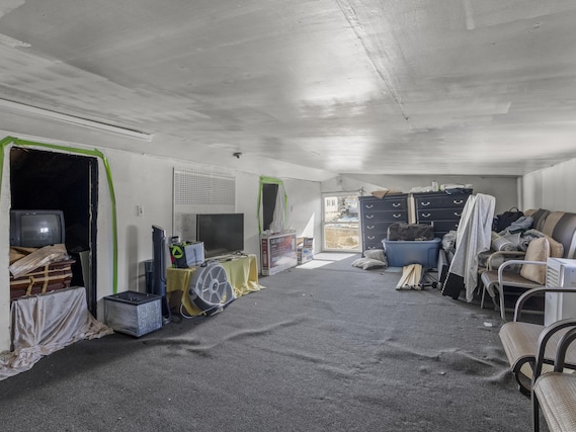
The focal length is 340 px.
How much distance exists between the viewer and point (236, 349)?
3.00 m

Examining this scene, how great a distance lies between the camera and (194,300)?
3.85m

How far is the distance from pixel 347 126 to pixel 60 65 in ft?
6.94

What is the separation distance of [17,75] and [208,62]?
3.47 ft

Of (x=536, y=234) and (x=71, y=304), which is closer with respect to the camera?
(x=71, y=304)

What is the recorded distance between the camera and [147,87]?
2.00 m

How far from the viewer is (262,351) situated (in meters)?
2.96

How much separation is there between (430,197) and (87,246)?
6.33 meters

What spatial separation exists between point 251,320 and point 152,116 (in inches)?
90.9

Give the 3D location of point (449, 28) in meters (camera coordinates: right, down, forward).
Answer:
(0.60, -0.70, 1.30)

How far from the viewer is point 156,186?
421 cm

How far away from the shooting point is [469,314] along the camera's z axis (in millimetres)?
3897

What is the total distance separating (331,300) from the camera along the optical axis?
4.50m

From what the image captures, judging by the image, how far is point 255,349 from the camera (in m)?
3.00

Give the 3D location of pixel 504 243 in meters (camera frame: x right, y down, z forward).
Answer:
(2.70, 0.34, 4.36)

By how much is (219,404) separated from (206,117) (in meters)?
2.06

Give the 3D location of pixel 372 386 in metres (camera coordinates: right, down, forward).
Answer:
(0.57, 1.17, 2.38)

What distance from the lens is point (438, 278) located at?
214 inches

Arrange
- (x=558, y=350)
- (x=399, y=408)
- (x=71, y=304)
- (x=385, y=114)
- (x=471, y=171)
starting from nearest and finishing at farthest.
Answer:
(x=558, y=350)
(x=399, y=408)
(x=385, y=114)
(x=71, y=304)
(x=471, y=171)

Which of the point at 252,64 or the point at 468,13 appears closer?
the point at 468,13

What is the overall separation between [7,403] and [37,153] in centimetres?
246

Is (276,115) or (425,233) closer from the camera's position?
(276,115)

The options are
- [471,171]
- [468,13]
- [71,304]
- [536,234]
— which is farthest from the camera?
[471,171]
